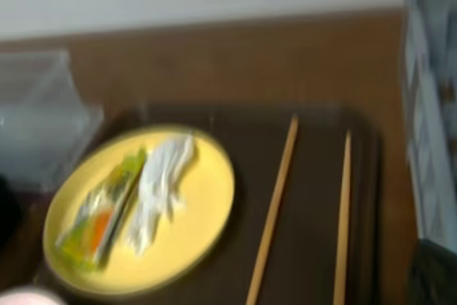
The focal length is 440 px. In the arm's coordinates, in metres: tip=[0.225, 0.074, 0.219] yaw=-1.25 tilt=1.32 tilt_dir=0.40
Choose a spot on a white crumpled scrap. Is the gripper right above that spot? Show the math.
White crumpled scrap: at (161, 183)
Spot straight below the gripper: below the image
Error right in the image ≈ -0.087 m
Error up in the image ≈ 0.226 m
Image right, in the arm's axes = (cos(yaw), sin(yaw)) = (cos(-1.25), sin(-1.25)) = (0.315, -0.949)
Image up, in the arm's axes = (-sin(yaw), cos(yaw)) = (0.949, 0.315)
Move = error right * image right + error up * image up = -0.087 * (0.315, -0.949) + 0.226 * (0.949, 0.315) = (0.187, 0.154) m
New position = tip + move = (0.225, 0.074) + (0.187, 0.154) = (0.412, 0.228) m
Distance to move = sqrt(0.187^2 + 0.154^2) = 0.242 m
Lined up (within 0.02 m)? 0.242 >= 0.02, so no
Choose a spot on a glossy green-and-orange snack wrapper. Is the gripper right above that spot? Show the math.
Glossy green-and-orange snack wrapper: at (98, 221)
Spot straight below the gripper: below the image
Error right in the image ≈ -0.154 m
Error up in the image ≈ 0.206 m
Image right, in the arm's axes = (cos(yaw), sin(yaw)) = (cos(-1.25), sin(-1.25)) = (0.315, -0.949)
Image up, in the arm's axes = (-sin(yaw), cos(yaw)) = (0.949, 0.315)
Move = error right * image right + error up * image up = -0.154 * (0.315, -0.949) + 0.206 * (0.949, 0.315) = (0.147, 0.211) m
New position = tip + move = (0.225, 0.074) + (0.147, 0.211) = (0.372, 0.285) m
Distance to move = sqrt(0.147^2 + 0.211^2) = 0.257 m
Lined up (within 0.02 m)? 0.257 >= 0.02, so no
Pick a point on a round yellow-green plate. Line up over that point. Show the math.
Round yellow-green plate: at (199, 206)
Spot straight below the gripper: below the image
Error right in the image ≈ -0.056 m
Error up in the image ≈ 0.206 m
Image right, in the arm's axes = (cos(yaw), sin(yaw)) = (cos(-1.25), sin(-1.25)) = (0.315, -0.949)
Image up, in the arm's axes = (-sin(yaw), cos(yaw)) = (0.949, 0.315)
Move = error right * image right + error up * image up = -0.056 * (0.315, -0.949) + 0.206 * (0.949, 0.315) = (0.178, 0.118) m
New position = tip + move = (0.225, 0.074) + (0.178, 0.118) = (0.403, 0.192) m
Distance to move = sqrt(0.178^2 + 0.118^2) = 0.214 m
Lined up before moving (within 0.02 m)? 0.214 >= 0.02, so no
